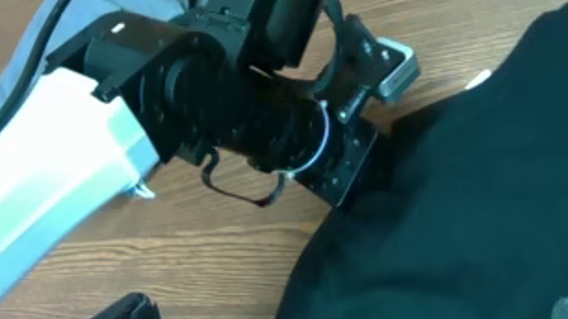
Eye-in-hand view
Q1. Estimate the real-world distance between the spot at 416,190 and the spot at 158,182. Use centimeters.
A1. 29.7 centimeters.

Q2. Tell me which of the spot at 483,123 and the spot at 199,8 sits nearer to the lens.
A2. The spot at 199,8.

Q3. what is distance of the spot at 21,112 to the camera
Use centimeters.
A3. 30.9 centimeters.

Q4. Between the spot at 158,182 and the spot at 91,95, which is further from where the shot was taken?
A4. The spot at 158,182.

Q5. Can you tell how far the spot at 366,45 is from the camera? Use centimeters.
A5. 45.1 centimeters.

